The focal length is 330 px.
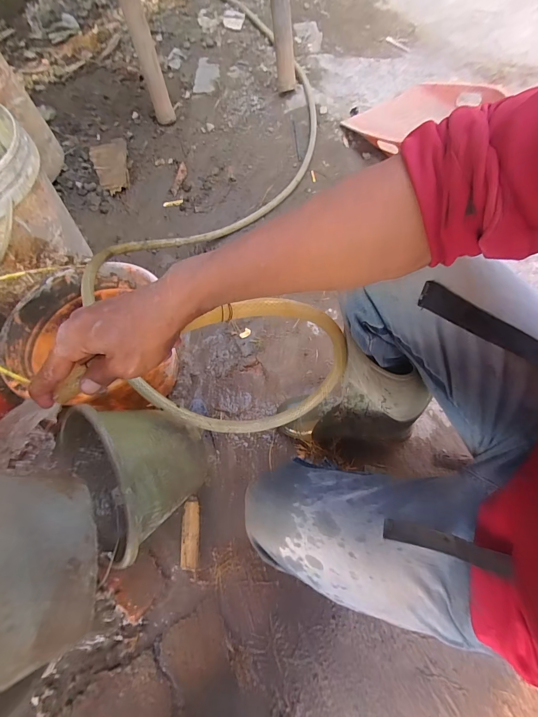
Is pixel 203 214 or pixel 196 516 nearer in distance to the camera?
pixel 196 516

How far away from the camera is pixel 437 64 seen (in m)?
1.245

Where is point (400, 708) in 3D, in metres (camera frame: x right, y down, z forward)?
(0.215, 0.574, 0.545)

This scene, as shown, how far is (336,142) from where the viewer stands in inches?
43.18

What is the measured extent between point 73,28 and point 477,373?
1.934 m

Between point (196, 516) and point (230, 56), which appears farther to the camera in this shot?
point (230, 56)

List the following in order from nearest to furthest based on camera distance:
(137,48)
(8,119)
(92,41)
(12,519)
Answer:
(12,519), (8,119), (137,48), (92,41)

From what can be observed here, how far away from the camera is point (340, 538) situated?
42.5cm

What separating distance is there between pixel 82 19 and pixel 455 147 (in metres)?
1.921

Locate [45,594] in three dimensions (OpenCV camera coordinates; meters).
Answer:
(-0.198, 0.209, 0.294)

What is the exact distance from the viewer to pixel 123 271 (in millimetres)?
654

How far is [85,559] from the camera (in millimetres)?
321

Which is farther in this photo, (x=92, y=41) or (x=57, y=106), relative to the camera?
(x=92, y=41)

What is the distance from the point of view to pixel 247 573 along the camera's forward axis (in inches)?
24.34

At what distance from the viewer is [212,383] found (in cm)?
76.7

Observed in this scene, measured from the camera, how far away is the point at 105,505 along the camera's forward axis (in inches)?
23.89

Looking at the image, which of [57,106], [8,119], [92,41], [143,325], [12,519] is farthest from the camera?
[92,41]

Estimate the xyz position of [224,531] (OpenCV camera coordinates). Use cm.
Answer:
(-8.6, 33.6, 64.4)

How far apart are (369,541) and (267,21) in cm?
182.5

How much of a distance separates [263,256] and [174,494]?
0.429 m

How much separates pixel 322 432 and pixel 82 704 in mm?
606

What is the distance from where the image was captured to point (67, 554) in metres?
0.315

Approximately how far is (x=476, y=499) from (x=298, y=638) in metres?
0.419
